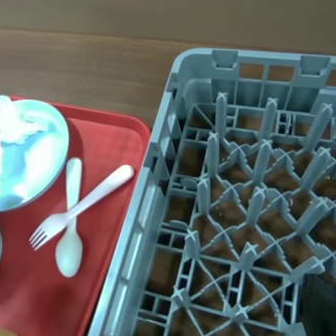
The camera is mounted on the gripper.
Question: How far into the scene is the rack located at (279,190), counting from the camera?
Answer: 389 mm

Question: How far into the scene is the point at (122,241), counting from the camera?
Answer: 287 mm

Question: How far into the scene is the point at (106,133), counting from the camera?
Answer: 465 mm

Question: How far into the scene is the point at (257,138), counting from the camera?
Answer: 417 mm

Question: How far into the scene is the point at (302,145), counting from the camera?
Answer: 406 mm

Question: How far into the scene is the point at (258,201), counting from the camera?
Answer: 316 mm

